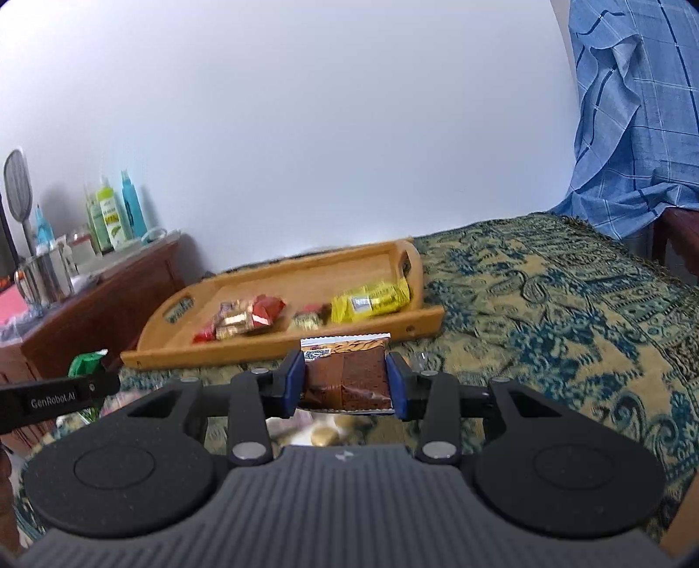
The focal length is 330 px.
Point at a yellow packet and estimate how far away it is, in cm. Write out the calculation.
Pixel: (379, 298)
Opposite edges: (331, 310), (409, 291)
Size in pixels = √((409 − 331)² + (310 − 291)²) = 80 px
Actual size ≈ 8.0 cm
Depth = focal length × actual size / size in pixels = 330 × 8.0 / 80 = 33.0 cm
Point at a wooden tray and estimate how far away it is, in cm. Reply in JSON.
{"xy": [316, 278], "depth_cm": 48.3}
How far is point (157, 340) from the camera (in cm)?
37.6
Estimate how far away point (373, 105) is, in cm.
62.1
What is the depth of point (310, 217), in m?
0.726
